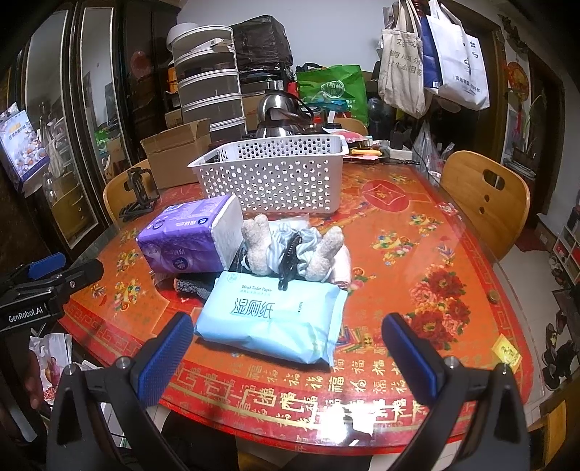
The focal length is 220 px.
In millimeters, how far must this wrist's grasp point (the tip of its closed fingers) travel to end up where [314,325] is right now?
75

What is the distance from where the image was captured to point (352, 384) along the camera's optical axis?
0.583ft

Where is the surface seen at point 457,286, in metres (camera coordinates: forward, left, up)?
(0.242, -0.238, -0.053)

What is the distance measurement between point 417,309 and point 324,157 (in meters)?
0.25

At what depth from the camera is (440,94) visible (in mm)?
521

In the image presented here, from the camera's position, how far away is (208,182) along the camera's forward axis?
391 mm

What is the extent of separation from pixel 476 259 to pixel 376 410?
11.62 inches

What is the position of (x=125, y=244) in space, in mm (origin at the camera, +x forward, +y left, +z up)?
(425, 382, 12)

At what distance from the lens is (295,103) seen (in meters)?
0.54

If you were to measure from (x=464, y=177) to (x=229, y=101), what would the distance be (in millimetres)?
872

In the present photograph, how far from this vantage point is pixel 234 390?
0.18m

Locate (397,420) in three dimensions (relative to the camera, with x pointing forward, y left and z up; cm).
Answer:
(13.8, -10.0, -15.6)

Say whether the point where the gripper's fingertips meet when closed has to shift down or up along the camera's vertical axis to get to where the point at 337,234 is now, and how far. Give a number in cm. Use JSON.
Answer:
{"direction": "up", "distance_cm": 5.2}

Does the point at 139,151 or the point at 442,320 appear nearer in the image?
the point at 442,320

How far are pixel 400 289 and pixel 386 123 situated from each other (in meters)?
1.15

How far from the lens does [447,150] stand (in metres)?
0.70

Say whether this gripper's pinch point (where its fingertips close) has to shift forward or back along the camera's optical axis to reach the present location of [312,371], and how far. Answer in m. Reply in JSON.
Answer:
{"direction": "forward", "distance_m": 0.065}

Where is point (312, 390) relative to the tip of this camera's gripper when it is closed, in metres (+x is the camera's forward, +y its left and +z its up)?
(0.050, -0.023, -0.097)

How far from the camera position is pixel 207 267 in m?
0.25

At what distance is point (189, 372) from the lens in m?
0.20

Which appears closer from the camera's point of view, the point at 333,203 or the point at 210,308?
the point at 210,308

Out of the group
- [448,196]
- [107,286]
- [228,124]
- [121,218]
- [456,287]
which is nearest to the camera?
[456,287]

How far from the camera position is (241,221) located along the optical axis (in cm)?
29.7

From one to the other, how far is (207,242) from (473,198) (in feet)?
2.67

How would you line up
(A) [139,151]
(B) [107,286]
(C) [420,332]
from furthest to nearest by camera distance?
(A) [139,151], (B) [107,286], (C) [420,332]

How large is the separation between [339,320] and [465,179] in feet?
2.43

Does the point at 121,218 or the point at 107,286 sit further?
the point at 121,218
